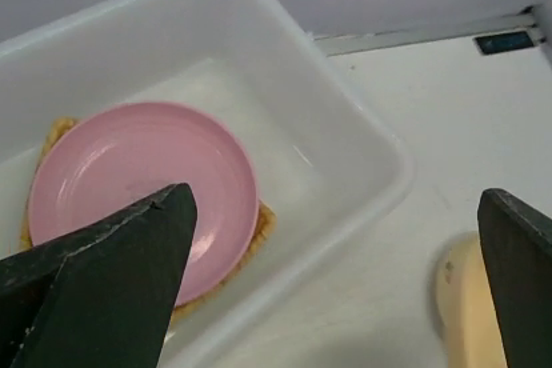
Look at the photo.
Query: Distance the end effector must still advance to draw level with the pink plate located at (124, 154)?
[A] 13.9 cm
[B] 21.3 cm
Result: [B] 21.3 cm
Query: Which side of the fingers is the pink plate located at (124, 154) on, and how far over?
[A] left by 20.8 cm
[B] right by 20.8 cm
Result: [A] left by 20.8 cm
